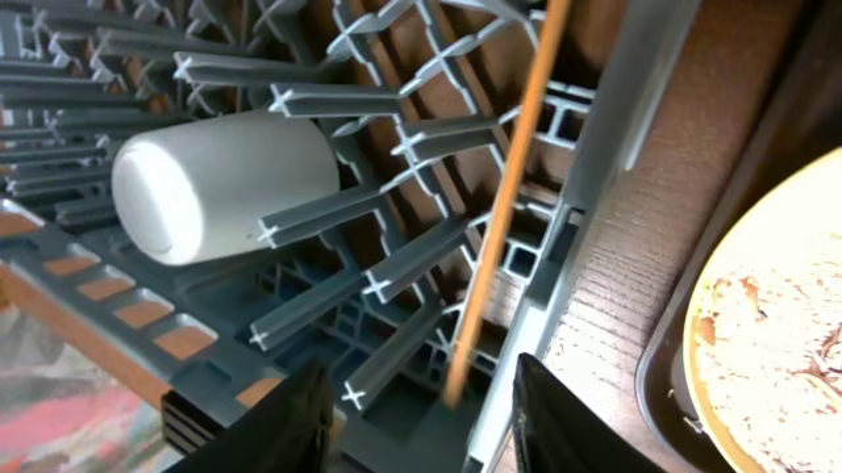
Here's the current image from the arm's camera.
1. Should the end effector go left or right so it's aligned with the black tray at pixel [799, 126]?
right
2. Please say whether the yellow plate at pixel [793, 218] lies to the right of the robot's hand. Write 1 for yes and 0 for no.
1
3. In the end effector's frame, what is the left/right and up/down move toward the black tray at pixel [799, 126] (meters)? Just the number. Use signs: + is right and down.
0.141, -0.042
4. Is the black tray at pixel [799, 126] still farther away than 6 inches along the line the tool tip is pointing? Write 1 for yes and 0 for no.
0
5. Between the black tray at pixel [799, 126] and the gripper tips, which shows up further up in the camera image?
the black tray at pixel [799, 126]
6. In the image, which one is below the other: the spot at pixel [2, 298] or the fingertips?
the fingertips
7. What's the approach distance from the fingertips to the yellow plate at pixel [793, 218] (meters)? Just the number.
0.078
